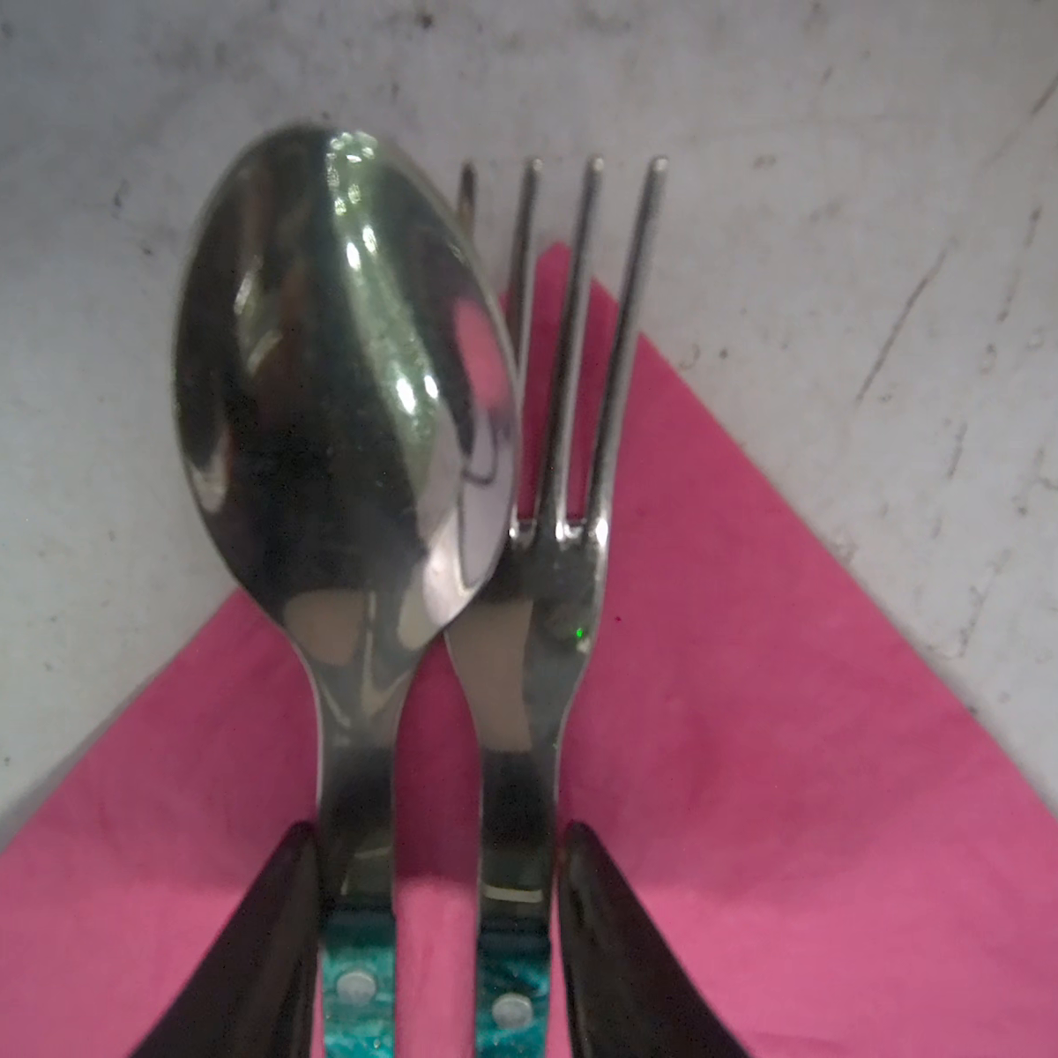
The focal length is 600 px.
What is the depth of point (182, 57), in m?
0.075
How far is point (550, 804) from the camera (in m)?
0.090
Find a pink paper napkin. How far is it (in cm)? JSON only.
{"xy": [880, 909], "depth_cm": 10.0}
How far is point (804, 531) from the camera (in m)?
0.085
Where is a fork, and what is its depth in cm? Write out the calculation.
Pixel: (522, 641)
Opposite edges: (476, 981), (590, 158)
Apparent size = √((590 - 476)² + (981 - 158)²) = 831 px
True size ≈ 11.3 cm
Distance from the camera = focal length · true size / apparent size = 600 · 11.3 / 831 = 8.2 cm
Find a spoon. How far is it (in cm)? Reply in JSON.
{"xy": [351, 446], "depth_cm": 6.5}
